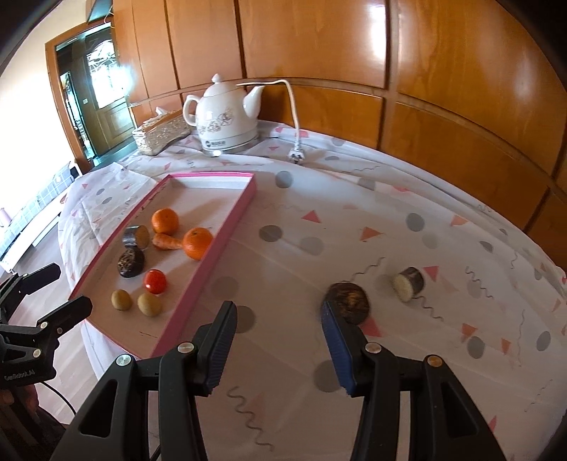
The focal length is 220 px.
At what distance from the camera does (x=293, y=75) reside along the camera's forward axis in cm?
38.5

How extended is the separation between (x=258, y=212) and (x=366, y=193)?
169mm

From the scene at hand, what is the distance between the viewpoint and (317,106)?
1.352 ft

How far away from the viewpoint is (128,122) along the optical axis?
292.3 centimetres

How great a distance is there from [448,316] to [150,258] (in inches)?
15.48

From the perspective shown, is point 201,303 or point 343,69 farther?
point 343,69

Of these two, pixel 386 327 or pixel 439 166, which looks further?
pixel 439 166

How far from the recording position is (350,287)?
20.4 cm

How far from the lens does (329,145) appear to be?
432 mm

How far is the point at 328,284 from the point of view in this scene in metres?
0.23

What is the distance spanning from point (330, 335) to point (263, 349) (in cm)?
11.4

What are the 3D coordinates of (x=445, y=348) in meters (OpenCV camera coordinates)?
(0.184, 0.111, 0.168)

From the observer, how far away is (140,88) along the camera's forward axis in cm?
77.8

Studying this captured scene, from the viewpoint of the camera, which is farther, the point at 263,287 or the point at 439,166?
the point at 439,166

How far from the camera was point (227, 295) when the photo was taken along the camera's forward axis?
8.97 inches

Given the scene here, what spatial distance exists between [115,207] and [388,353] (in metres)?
0.53

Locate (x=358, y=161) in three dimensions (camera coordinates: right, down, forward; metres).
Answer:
(0.159, -0.173, 0.392)

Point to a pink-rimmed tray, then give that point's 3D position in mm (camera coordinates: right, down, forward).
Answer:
[227, 232], at (-65, -19, 271)
